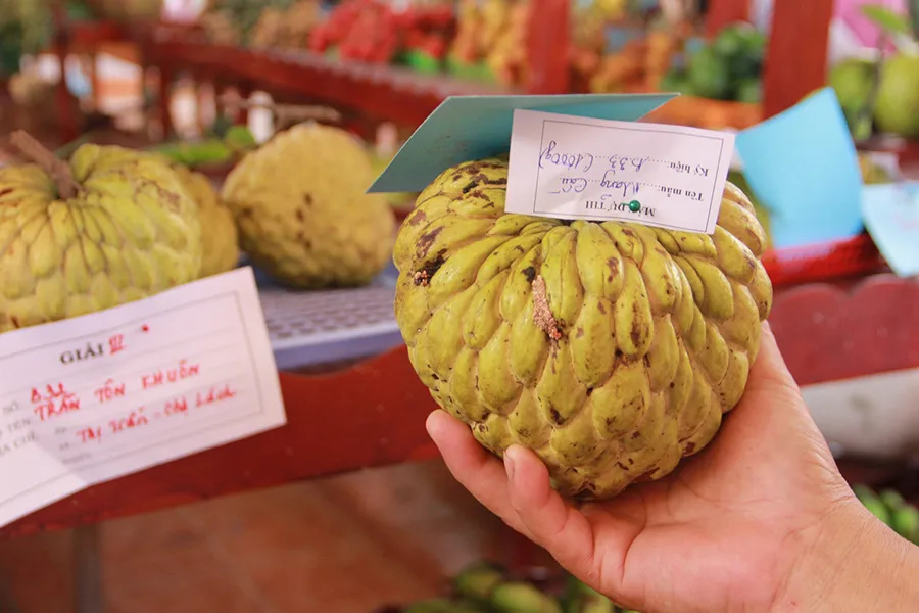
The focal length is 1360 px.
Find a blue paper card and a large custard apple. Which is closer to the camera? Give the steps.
Blue paper card: at (493, 131), depth ≈ 49.2 cm
Large custard apple: at (578, 327), depth ≈ 44.5 cm
Comparison: 44.5 < 49.2
Answer: large custard apple
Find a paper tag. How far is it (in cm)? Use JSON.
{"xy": [617, 172], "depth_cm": 47.6}
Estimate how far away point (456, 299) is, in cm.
46.3
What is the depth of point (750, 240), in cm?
48.7
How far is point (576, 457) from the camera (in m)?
0.46
